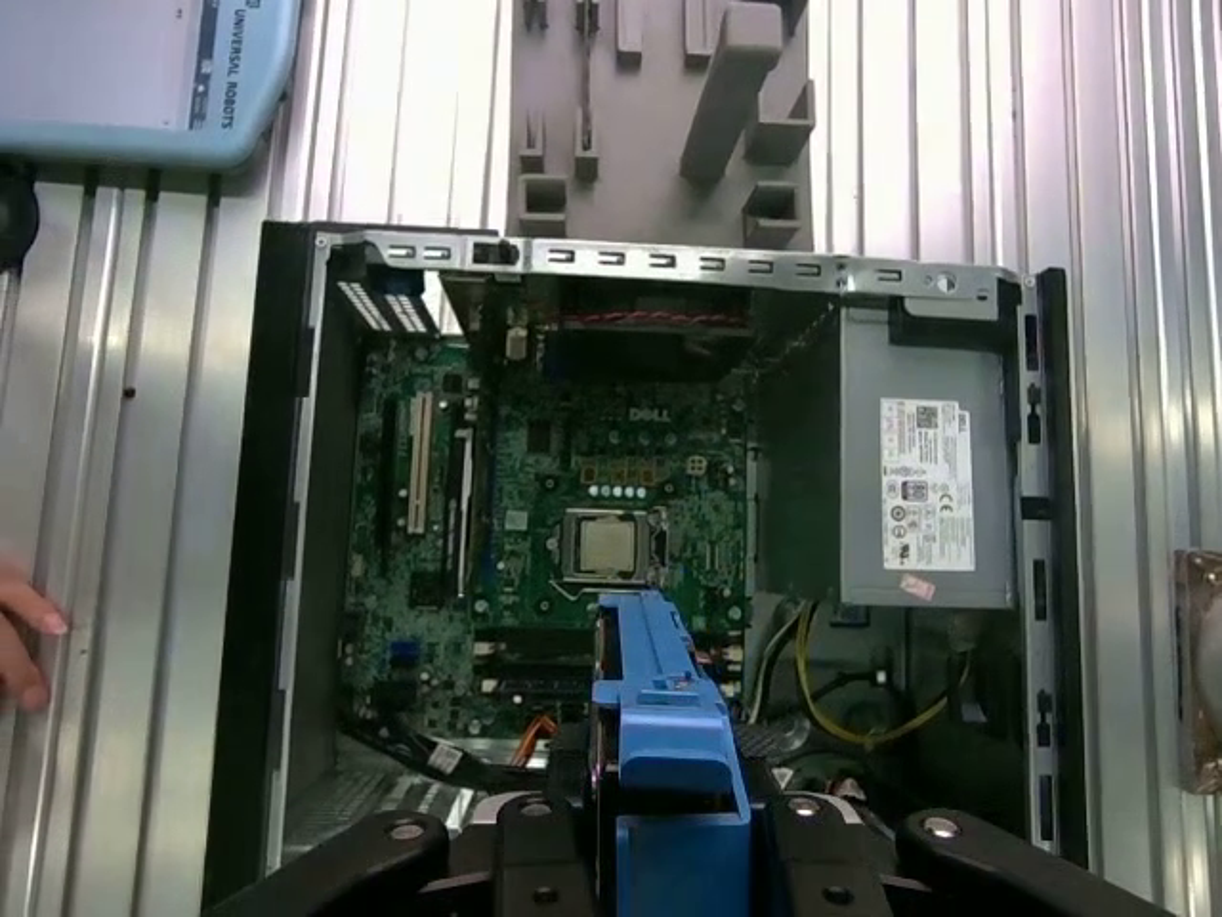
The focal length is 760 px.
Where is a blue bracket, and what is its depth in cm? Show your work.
Position in the image: (680, 864)
Endpoints: (617, 762), (733, 748)
Size in pixels = sqrt((733 - 617)^2 + (762 - 748)^2) = 117 px
Physical size: about 1.9 cm
Distance = focal length * physical size / size in pixels = 760 * 1.9 / 117 = 12.3 cm
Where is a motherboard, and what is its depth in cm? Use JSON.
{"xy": [520, 495], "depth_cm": 47.4}
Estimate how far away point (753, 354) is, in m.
0.465
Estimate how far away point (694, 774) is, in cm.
11.9
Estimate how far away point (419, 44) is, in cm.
52.5
